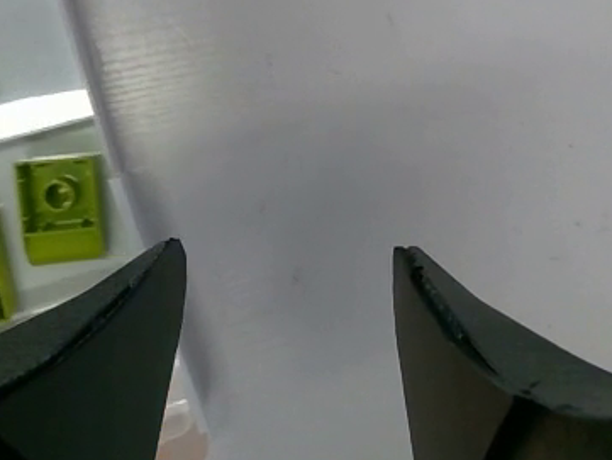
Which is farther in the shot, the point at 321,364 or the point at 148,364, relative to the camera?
the point at 321,364

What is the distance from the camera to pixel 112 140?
1.004 feet

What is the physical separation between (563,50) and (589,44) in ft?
0.05

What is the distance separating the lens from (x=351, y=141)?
32.8 cm

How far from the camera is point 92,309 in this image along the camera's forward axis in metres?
0.10

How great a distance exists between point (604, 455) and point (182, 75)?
28.5cm

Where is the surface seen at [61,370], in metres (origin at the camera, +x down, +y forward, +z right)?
(0.017, 0.083, -0.030)

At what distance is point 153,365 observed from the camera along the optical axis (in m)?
0.13

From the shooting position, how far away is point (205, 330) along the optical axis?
329mm

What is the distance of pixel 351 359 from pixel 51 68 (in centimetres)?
20.2

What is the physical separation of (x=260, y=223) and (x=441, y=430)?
230 mm

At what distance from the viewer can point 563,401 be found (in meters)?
0.07

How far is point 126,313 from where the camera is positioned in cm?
10.7

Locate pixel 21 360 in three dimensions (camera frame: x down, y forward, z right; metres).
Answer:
(0.016, 0.083, -0.035)

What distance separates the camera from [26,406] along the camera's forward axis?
0.241 feet

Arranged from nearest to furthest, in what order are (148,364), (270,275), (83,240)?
(148,364), (83,240), (270,275)

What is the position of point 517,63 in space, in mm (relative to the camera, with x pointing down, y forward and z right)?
(-87, 338, 110)

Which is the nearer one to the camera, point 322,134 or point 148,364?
point 148,364

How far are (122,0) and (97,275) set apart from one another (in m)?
0.13

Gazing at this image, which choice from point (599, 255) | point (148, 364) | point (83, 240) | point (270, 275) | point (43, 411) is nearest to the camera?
point (43, 411)

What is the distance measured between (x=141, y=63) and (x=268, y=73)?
0.06 m

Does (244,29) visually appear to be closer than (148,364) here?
No

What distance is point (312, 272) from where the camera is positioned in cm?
33.5
